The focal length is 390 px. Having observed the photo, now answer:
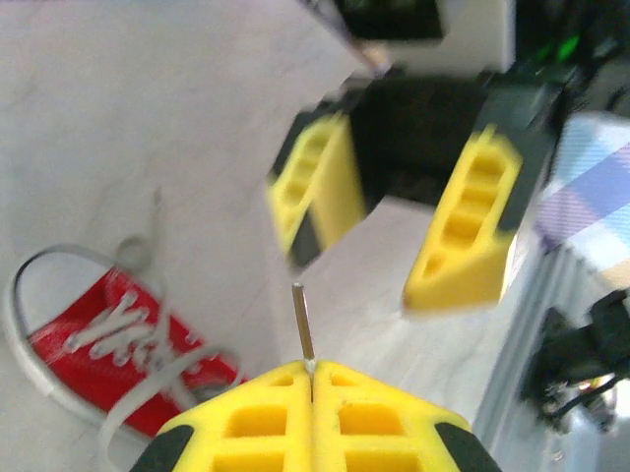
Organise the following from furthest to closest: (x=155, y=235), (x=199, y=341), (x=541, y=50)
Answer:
(x=155, y=235), (x=199, y=341), (x=541, y=50)

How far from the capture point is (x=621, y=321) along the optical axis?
43.5 cm

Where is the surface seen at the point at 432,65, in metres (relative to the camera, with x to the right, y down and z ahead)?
(0.054, -0.076, 0.169)

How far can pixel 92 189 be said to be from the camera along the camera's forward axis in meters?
0.36

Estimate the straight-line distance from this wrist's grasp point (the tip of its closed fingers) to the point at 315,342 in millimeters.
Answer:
299

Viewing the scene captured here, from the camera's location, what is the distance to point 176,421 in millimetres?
66

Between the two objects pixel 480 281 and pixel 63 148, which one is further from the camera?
pixel 63 148

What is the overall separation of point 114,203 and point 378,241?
311mm

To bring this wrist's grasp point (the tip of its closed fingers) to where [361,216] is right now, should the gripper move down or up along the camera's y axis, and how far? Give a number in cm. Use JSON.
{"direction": "up", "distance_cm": 4.6}

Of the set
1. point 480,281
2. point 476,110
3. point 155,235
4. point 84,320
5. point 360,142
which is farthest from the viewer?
point 155,235

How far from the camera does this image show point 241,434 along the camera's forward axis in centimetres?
7.2

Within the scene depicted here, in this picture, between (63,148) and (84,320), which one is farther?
(63,148)

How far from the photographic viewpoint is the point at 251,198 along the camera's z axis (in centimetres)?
44.6

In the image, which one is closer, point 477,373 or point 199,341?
point 199,341

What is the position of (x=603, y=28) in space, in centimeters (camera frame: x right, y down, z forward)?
(14.0, -10.0, 18.2)

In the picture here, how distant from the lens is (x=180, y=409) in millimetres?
244

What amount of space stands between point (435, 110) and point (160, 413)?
0.800 feet

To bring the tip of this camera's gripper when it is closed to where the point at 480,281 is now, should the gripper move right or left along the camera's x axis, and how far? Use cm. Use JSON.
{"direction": "right", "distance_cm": 5.4}

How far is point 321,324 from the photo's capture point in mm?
398

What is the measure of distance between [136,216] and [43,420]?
18.1cm

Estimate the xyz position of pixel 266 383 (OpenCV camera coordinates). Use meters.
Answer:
(-0.009, 0.030, 0.078)

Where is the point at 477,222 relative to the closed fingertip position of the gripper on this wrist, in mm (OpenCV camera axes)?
(52, -40, 28)

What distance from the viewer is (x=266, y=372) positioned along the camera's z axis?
0.34 metres

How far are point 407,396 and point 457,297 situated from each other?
0.06 metres

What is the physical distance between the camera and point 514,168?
0.12 metres

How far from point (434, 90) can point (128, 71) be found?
43.6 centimetres

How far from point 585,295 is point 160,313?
0.72 meters
